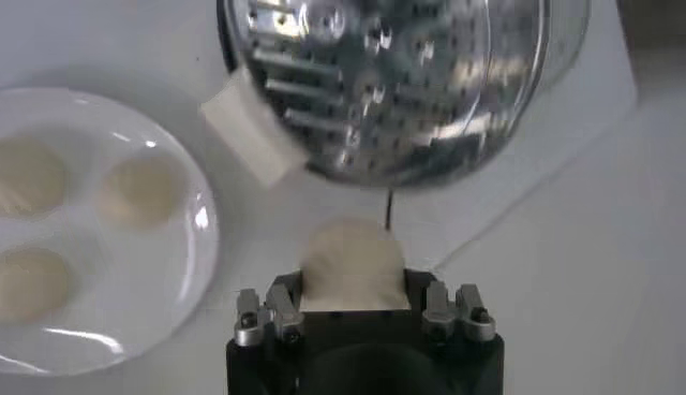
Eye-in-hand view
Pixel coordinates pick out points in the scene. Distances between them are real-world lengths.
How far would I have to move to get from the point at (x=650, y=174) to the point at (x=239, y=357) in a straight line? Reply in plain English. About 38.1 inches.
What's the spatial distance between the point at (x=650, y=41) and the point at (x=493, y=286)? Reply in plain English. Somewhere around 23.6 inches.
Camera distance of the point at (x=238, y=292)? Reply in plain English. 19.1 inches from the camera.
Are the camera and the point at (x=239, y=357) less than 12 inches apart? Yes
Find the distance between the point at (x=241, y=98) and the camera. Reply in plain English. 10.4 inches from the camera.
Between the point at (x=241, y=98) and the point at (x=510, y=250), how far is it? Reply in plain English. About 22.5 inches apart.
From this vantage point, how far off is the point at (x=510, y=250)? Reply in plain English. I'd estimate 25.7 inches.
